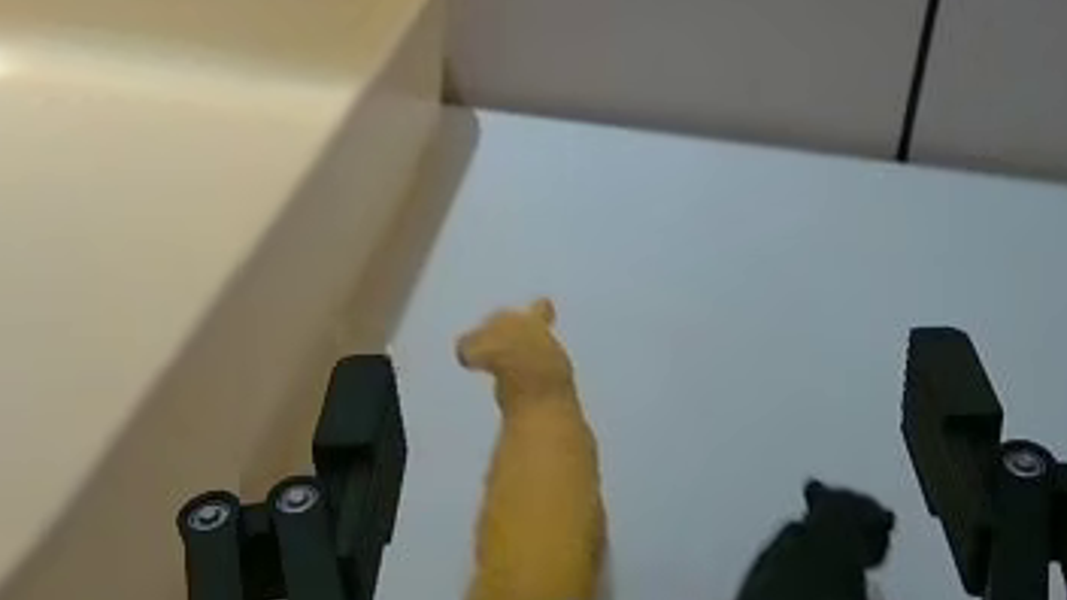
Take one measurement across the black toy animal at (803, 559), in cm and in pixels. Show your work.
True size: about 2.7 cm
Endpoints: (766, 546), (869, 582)
Apparent size = sqrt((869 - 766)^2 + (582 - 546)^2) = 109 px
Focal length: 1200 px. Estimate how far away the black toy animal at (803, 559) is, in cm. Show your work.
Depth = focal length * true size / apparent size = 1200 * 2.7 / 109 = 29.7 cm
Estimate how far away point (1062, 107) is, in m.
0.448
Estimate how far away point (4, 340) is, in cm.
36.0
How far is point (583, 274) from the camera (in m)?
0.404
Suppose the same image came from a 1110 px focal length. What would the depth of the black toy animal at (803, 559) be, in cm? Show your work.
Depth = focal length * true size / apparent size = 1110 * 2.7 / 109 = 27.5 cm
